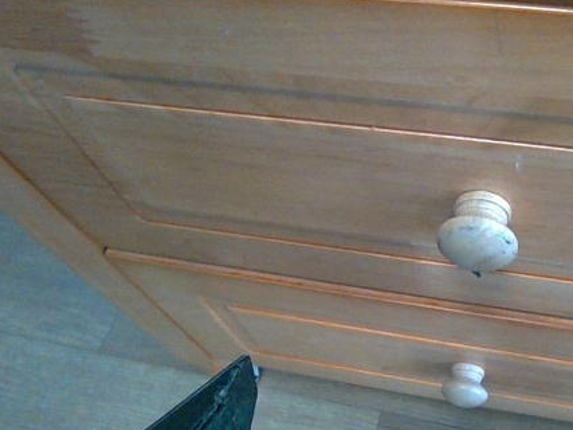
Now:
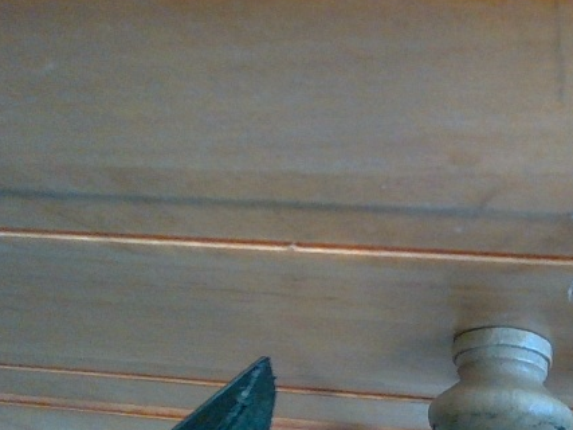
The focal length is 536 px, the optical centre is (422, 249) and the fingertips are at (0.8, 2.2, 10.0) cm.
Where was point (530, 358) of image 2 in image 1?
[497, 209]
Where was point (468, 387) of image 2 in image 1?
[459, 216]
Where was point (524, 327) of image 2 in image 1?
[494, 191]
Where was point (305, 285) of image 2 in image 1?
[375, 155]
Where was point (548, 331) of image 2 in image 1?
[507, 195]
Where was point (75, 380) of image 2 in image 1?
[202, 239]
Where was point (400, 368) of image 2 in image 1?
[422, 227]
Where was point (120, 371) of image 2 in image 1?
[238, 230]
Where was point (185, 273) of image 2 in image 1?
[311, 144]
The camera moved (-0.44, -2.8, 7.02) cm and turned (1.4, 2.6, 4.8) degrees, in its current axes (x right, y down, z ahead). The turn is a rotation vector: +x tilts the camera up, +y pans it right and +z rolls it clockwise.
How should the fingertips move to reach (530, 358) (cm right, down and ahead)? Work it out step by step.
Same point in image 1: (497, 209)
Lens distortion: small
Without the rotation = (497, 209) rotated by (-1.4, -2.6, -4.8) degrees = (469, 217)
Disparity in y = 217 - 358 = -141 px
Pixels from centre = 217 - 249 = -32 px
Depth = (focal length * move down - pixels from centre * move ahead) / disparity = (536 * (-2.8) - (-32) * 7.02) / (-141) = (-1500.8 - (-224.64)) / (-141) = -1276.16 / (-141) = 9.1 cm
Right of the camera = (x - centre x) * depth / focal length = (530 - 422) * 9.1 / 536 = 1.8 cm
Down from the camera = (y - centre y) * depth / focal length = (358 - 249) * 9.1 / 536 = 1.9 cm
From the fingertips = (right, down, depth) - fingertips = (1.8, 1.9, 9.1) - (0.8, 2.2, 10.0) = (1.0, -0.3, -0.9) cm
Between the fingers? yes
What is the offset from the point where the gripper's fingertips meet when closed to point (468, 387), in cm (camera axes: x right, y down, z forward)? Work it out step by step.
Same point in image 1: (459, 216)
Lens distortion: small
Without the rotation = (459, 216) rotated by (-1.4, -2.6, -4.8) degrees = (432, 227)
Disparity in y = 227 - 387 = -160 px
Pixels from centre = 227 - 249 = -22 px
Depth = (focal length * move down - pixels from centre * move ahead) / disparity = (536 * (-2.8) - (-22) * 7.02) / (-160) = (-1500.8 - (-154.44)) / (-160) = -1346.36 / (-160) = 8.4 cm
Right of the camera = (x - centre x) * depth / focal length = (468 - 422) * 8.4 / 536 = 0.7 cm
Down from the camera = (y - centre y) * depth / focal length = (387 - 249) * 8.4 / 536 = 2.2 cm
From the fingertips = (right, down, depth) - fingertips = (0.7, 2.2, 8.4) - (0.8, 2.2, 10.0) = (-0.1, 0.0, -1.6) cm
Between the fingers? yes
